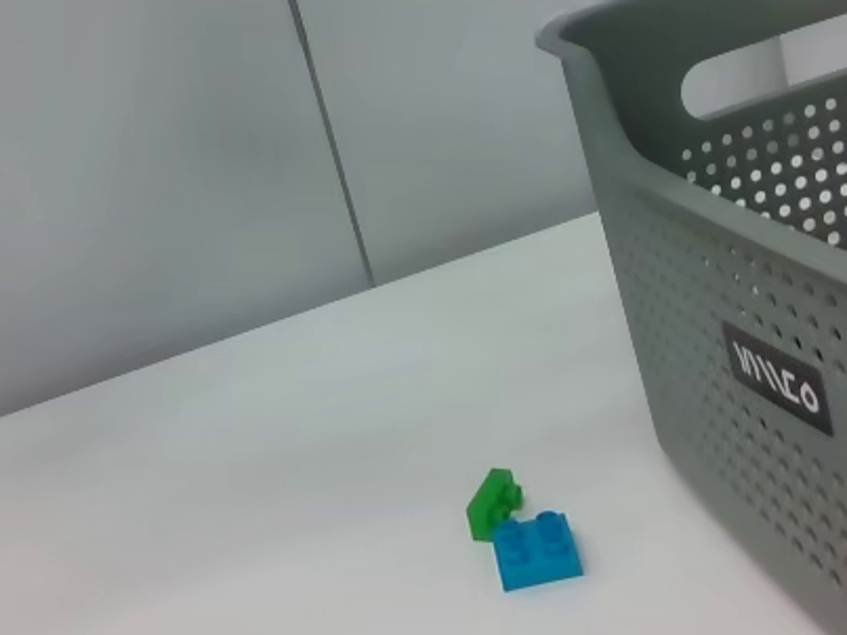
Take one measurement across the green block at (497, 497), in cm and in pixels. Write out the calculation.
Real size ≈ 2.9 cm
Edges: (470, 527), (514, 479)
Size in pixels = sqrt((514 - 470)^2 + (527 - 479)^2) = 65 px
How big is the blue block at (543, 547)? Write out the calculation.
Real size ≈ 3.0 cm
Edges: (496, 558), (572, 542)
Size in pixels = sqrt((572 - 496)^2 + (558 - 542)^2) = 78 px
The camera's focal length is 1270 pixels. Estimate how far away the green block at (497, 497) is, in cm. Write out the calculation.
Depth = focal length * real size / size in pixels = 1270 * 2.9 / 65 = 56.7 cm
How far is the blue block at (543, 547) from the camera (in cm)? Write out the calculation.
Depth = focal length * real size / size in pixels = 1270 * 3.0 / 78 = 48.8 cm
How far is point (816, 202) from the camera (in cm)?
58.9
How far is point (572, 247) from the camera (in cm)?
81.2
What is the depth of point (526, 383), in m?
0.66
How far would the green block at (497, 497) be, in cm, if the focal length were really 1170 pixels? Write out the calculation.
Depth = focal length * real size / size in pixels = 1170 * 2.9 / 65 = 52.2 cm
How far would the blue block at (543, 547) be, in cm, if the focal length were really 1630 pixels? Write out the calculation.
Depth = focal length * real size / size in pixels = 1630 * 3.0 / 78 = 62.7 cm
